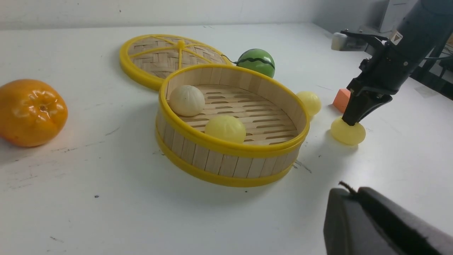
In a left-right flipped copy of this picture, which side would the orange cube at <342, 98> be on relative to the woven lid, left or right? left
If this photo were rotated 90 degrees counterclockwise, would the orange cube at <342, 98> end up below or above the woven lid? above
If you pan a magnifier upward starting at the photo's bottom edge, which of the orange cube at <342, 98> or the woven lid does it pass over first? the orange cube
